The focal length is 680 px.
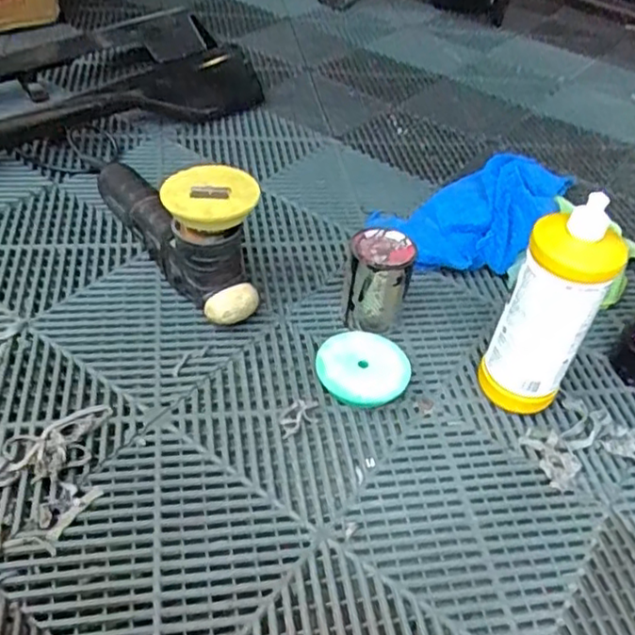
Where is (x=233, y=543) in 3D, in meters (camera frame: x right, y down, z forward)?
(-0.071, 0.191, 0.573)

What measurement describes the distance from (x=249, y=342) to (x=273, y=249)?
178 millimetres

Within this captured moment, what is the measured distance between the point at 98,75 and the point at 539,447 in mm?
1046

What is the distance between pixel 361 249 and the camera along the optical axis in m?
0.744

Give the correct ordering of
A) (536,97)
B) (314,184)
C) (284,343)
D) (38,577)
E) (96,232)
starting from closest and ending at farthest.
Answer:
(38,577), (284,343), (96,232), (314,184), (536,97)

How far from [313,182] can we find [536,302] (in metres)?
0.477

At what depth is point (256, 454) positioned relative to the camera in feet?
2.136

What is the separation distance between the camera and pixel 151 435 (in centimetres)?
64.2

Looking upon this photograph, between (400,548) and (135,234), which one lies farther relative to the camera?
(135,234)

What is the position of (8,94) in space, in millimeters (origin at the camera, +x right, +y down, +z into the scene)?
(-521, -375, 1137)

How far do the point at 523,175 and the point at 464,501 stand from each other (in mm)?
478

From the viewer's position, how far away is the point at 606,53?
175.8cm

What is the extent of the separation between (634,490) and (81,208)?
729 millimetres

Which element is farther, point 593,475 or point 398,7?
point 398,7

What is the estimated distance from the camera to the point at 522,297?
641mm

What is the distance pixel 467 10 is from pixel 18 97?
1.165 meters

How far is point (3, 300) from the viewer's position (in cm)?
76.3

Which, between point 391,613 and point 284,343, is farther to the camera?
point 284,343

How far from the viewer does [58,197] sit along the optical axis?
90.2 centimetres

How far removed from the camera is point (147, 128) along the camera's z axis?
3.475 ft

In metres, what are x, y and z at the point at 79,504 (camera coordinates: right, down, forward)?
(-0.205, 0.161, 0.581)

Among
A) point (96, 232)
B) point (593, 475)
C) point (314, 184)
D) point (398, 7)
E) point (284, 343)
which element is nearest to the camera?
point (593, 475)

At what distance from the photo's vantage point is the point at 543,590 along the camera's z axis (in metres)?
0.572
